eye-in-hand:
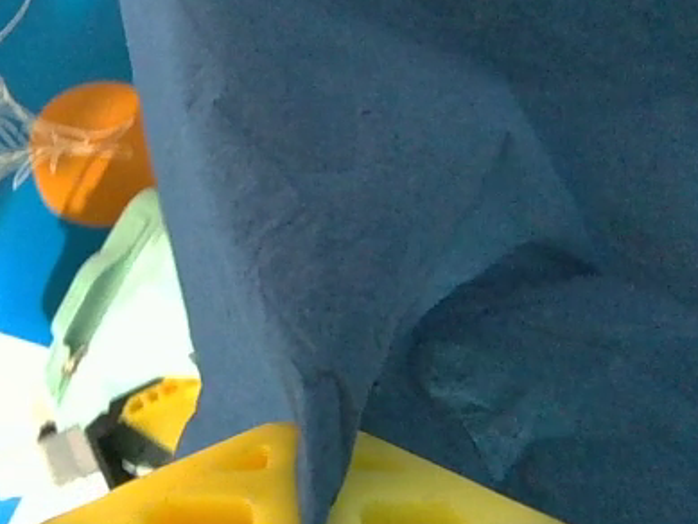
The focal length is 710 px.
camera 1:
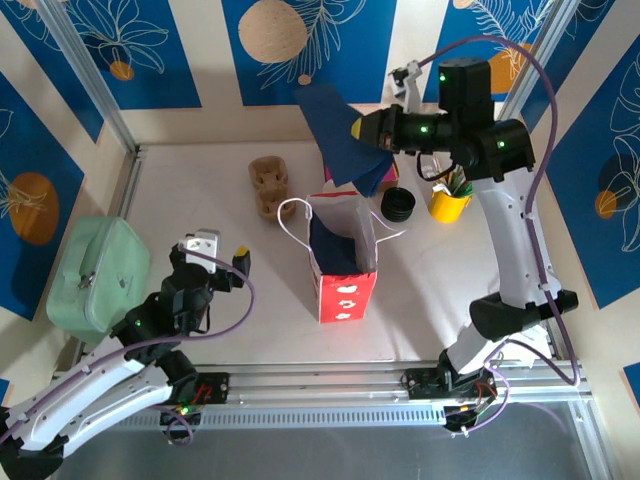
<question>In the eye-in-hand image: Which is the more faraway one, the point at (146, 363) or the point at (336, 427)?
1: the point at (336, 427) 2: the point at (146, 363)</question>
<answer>2</answer>
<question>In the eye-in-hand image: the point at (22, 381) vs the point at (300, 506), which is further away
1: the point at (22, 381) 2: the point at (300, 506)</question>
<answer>1</answer>
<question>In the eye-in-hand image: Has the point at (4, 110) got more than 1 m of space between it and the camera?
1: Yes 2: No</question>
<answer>2</answer>
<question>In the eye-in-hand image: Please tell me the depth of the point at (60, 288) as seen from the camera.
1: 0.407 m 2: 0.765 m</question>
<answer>2</answer>
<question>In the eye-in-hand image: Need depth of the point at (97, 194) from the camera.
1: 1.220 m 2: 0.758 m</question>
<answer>2</answer>
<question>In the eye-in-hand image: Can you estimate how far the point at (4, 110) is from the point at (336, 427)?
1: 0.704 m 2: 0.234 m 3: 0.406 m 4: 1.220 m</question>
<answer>1</answer>
